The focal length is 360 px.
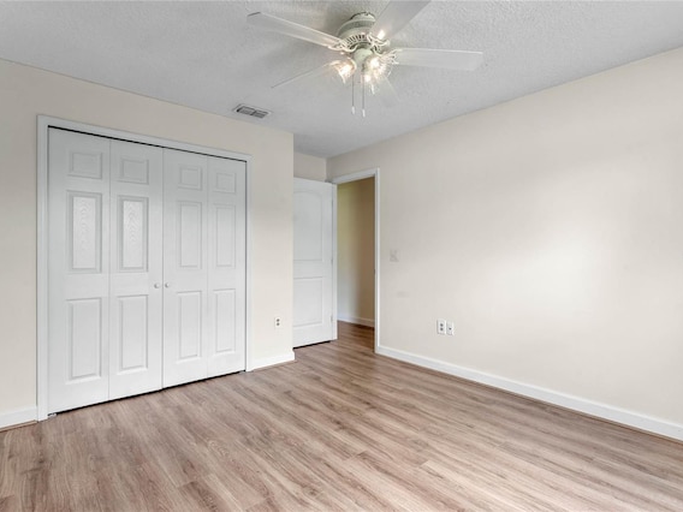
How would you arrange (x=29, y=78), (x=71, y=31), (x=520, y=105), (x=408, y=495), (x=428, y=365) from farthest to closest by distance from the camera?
1. (x=428, y=365)
2. (x=520, y=105)
3. (x=29, y=78)
4. (x=71, y=31)
5. (x=408, y=495)

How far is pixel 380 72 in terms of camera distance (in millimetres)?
2309

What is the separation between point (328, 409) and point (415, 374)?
45.7 inches

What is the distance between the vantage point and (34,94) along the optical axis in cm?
258

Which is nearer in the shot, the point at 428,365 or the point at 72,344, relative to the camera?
the point at 72,344

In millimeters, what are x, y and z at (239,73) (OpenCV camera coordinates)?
(-753, -1348, 2664)

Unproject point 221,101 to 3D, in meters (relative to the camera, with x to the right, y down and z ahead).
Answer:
(-1.05, -1.36, 3.16)

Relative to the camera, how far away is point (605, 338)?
2.62 m

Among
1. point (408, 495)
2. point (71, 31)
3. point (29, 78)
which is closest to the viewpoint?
point (408, 495)

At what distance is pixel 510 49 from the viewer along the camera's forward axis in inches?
91.7

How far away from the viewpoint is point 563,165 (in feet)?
9.29

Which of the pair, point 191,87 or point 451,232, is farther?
point 451,232

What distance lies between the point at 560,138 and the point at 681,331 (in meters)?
1.57

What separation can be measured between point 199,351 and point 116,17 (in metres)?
2.61

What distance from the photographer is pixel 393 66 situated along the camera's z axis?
2516mm

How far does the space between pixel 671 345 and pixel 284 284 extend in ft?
10.7

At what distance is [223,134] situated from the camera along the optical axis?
352 centimetres

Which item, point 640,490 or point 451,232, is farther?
point 451,232

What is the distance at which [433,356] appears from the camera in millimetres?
3737

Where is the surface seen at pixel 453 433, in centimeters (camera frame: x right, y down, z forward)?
(75, 119, 242)

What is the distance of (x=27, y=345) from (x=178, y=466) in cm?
149

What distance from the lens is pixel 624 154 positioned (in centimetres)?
255

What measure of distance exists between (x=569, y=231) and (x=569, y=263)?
252 mm
